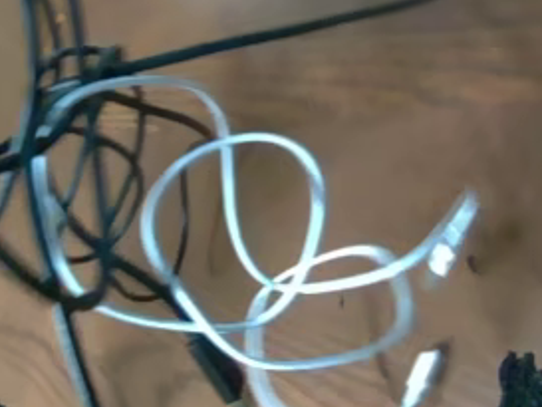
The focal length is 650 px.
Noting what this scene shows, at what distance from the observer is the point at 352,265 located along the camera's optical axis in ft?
1.205

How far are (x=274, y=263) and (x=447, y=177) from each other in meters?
0.132

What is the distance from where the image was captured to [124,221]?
1.982 feet

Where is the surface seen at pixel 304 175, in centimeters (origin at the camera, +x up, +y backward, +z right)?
(1.8, -42.5, 2.2)

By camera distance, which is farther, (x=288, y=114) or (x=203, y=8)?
(x=203, y=8)

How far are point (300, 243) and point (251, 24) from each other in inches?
8.79

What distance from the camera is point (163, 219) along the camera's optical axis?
55.2 cm

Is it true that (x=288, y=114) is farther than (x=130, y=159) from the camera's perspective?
No

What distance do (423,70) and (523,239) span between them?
12.4 cm

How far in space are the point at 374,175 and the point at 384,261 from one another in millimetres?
55

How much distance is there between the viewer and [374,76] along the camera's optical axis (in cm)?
40.5

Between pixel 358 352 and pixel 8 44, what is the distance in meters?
0.827

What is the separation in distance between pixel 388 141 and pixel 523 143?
8.5 centimetres

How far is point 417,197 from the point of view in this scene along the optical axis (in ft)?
1.142

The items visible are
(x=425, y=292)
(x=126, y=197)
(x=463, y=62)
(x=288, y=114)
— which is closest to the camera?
(x=425, y=292)

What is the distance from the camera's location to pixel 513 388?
0.093 meters

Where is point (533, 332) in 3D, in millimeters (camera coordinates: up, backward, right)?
(-55, -277, 110)

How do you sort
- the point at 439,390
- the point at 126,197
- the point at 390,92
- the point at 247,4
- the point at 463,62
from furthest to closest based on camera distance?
the point at 126,197
the point at 247,4
the point at 390,92
the point at 463,62
the point at 439,390

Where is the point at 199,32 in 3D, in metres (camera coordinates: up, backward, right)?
(0.163, -0.614, -0.069)

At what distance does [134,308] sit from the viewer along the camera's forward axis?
0.544 metres

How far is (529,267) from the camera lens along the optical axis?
28.8 cm

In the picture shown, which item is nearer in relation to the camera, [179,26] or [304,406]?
[304,406]

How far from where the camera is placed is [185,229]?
0.518m
